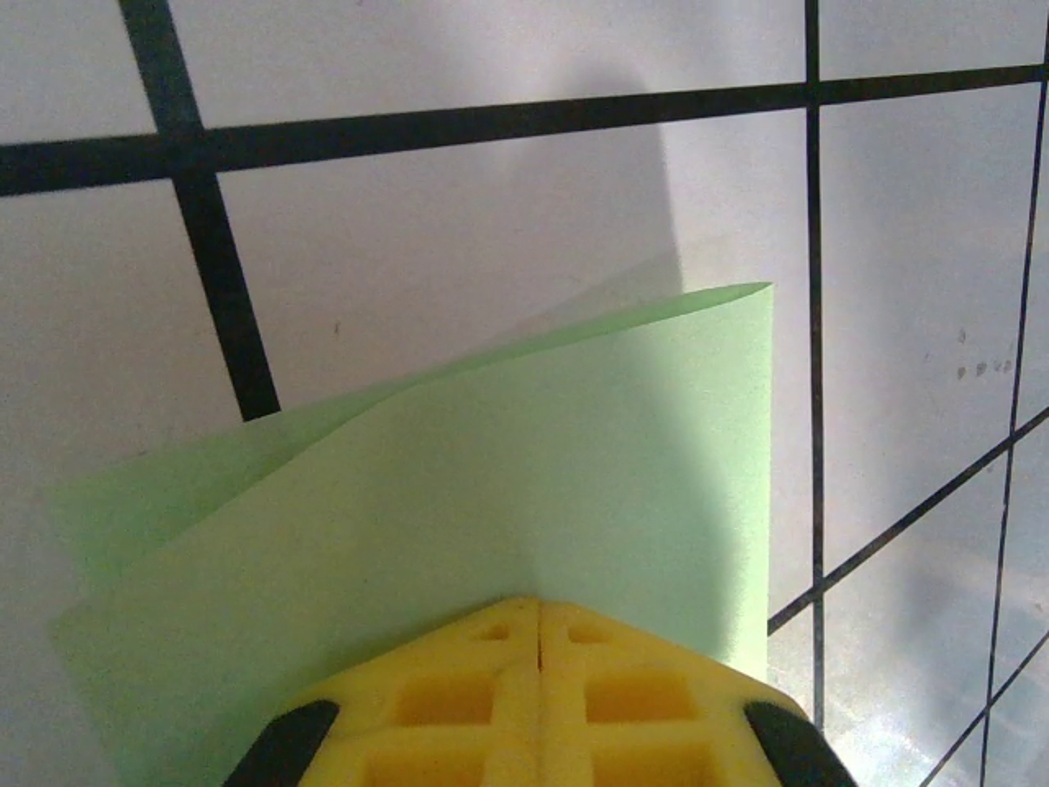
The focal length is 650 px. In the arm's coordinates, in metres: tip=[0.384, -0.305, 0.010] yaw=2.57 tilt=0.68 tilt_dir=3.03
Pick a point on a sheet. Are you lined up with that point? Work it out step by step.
Sheet: pixel (492, 476)
Going straight down, the gripper lands at: (527, 630)
Error right in the picture ~ -0.007 m
Error up in the picture ~ 0.025 m
Picture right, in the arm's axes = (cos(yaw), sin(yaw)) = (cos(2.57), sin(2.57)) = (-0.841, 0.541)
Picture up, in the arm's axes = (-sin(yaw), cos(yaw)) = (-0.541, -0.841)
Move = error right * picture right + error up * picture up = -0.007 * (-0.841, 0.541) + 0.025 * (-0.541, -0.841) = (-0.008, -0.025) m
Goal = tip + move = (0.384, -0.305) + (-0.008, -0.025) = (0.376, -0.330) m
Distance to move = sqrt((-0.008)**2 + (-0.025)**2) = 0.026 m
Lined up (within 0.02 m)? 0.026 >= 0.02, so no
